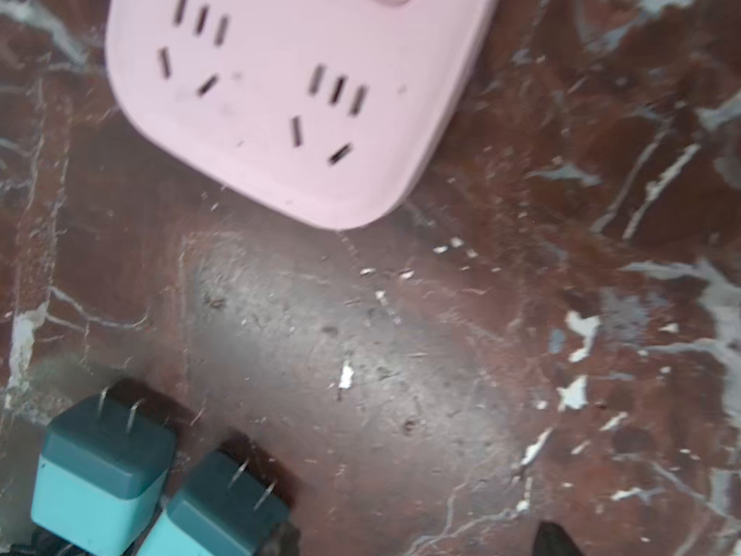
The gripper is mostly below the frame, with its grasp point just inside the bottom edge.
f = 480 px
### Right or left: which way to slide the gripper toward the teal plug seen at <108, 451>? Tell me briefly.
Going by the photo, left.

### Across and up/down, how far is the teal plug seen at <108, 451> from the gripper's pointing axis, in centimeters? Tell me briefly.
Shift 11.0 cm left and 4.9 cm down.

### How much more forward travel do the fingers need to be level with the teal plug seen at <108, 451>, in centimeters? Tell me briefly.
7.0 cm forward.

